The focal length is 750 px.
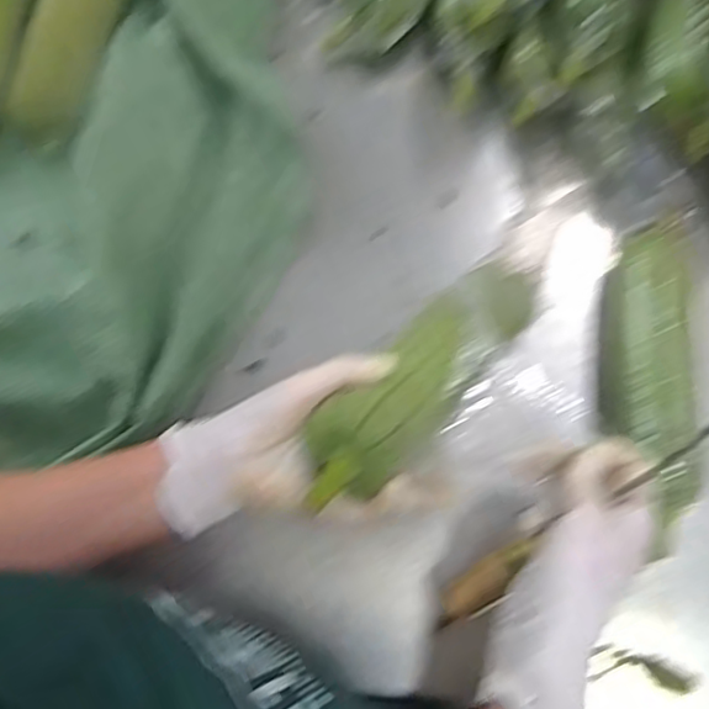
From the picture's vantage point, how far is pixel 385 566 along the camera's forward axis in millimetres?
518

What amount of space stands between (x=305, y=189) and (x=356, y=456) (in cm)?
25.8

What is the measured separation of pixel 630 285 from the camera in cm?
51.3

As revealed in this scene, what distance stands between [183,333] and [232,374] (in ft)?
0.178

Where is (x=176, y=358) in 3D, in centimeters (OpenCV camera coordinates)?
(-12.0, 0.1, 52.5)

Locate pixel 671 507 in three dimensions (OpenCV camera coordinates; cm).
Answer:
(19.9, 9.5, 46.7)

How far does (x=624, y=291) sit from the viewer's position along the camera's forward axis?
514mm

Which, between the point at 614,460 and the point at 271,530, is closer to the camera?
the point at 614,460

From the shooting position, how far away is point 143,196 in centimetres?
56.0

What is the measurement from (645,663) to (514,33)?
474mm

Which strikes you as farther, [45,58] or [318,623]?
[45,58]

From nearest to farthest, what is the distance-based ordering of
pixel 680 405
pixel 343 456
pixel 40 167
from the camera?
pixel 343 456 → pixel 680 405 → pixel 40 167

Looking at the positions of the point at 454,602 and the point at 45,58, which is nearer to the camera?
the point at 454,602

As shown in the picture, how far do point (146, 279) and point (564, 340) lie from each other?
305 millimetres

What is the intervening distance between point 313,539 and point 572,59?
0.390m

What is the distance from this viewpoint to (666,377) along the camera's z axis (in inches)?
19.03

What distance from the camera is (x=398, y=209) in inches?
23.55

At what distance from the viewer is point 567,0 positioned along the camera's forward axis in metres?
0.527

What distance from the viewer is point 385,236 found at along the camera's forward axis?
1.945 ft

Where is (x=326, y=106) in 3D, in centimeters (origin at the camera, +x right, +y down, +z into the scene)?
(-2.3, -21.4, 64.0)

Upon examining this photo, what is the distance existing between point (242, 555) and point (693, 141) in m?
0.427

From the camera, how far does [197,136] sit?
590mm

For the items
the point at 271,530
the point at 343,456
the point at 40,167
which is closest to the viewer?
the point at 343,456
